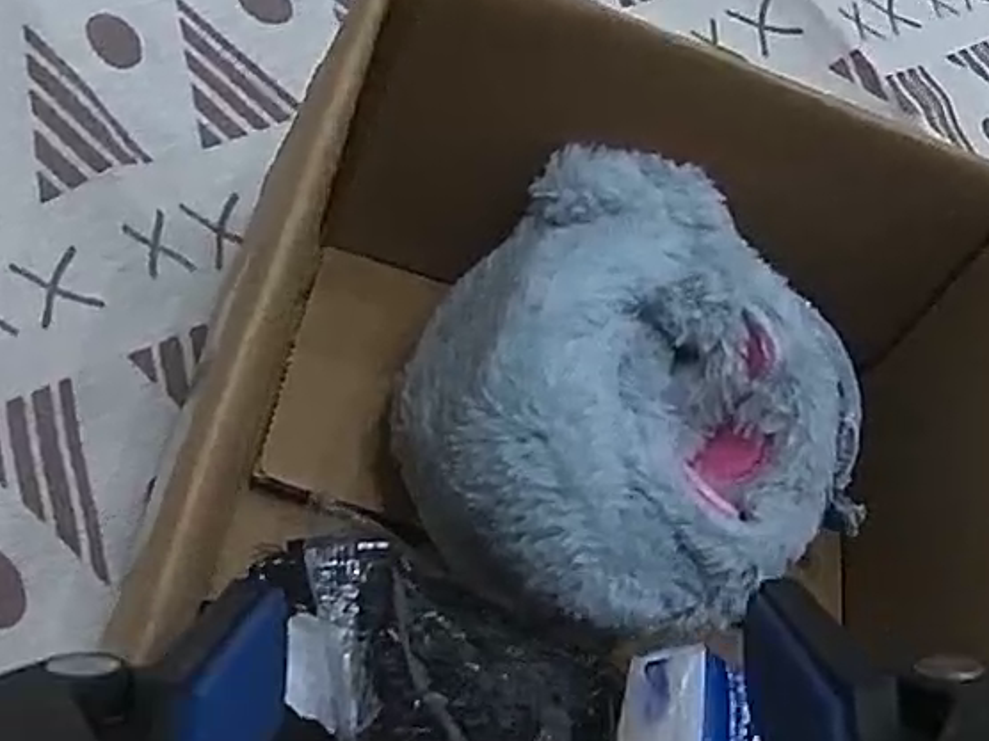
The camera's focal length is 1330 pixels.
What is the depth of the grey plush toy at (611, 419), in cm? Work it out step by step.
Actual size ≈ 8.6 cm
Opposite edges: (446, 561), (778, 276)
Size in the image = √((778 − 446)² + (561 − 276)²) = 438 px
Distance = focal length × actual size / size in the image = 1330 × 8.6 / 438 = 26.1 cm
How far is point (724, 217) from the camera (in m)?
0.27
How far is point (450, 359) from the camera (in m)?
0.25
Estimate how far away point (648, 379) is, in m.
0.25
